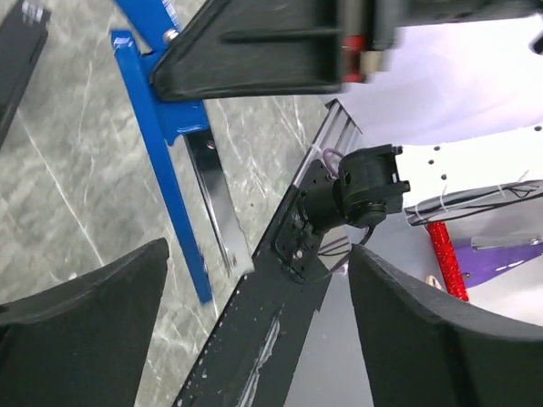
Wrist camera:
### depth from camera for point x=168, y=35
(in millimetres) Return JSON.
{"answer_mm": 142}

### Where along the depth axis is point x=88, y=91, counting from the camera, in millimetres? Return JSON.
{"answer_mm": 343}

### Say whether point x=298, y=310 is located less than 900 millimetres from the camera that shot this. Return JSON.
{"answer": true}

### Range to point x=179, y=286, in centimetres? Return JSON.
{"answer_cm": 34.5}

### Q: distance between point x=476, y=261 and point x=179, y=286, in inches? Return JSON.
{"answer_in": 28.8}

